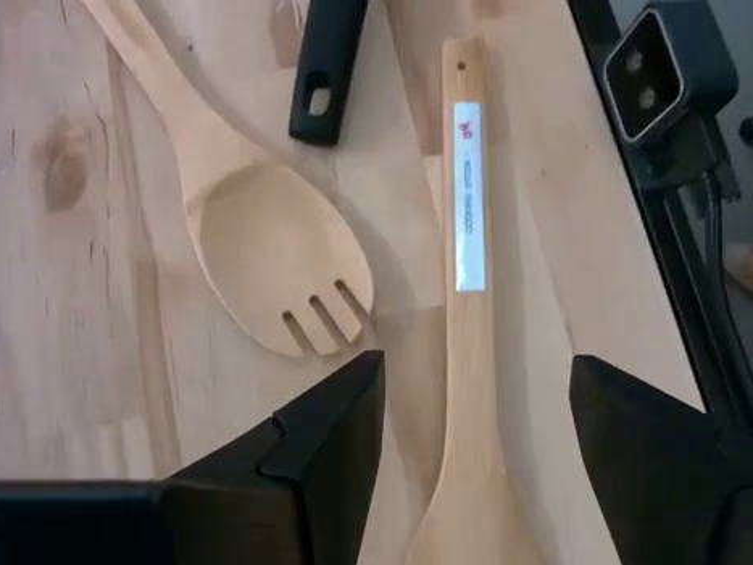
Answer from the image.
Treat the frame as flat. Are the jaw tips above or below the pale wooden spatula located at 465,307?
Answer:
below
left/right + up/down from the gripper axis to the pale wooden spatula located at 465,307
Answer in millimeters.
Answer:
3 mm right, 27 mm down
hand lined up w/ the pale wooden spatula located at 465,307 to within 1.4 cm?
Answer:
nope
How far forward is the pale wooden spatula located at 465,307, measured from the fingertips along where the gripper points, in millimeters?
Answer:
about 114 mm
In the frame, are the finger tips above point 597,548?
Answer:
yep
